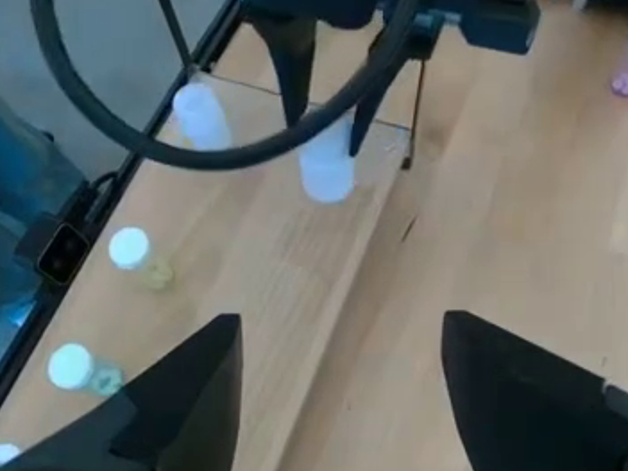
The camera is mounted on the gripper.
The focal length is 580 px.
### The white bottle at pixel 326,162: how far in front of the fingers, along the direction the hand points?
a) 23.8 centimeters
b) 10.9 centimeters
a

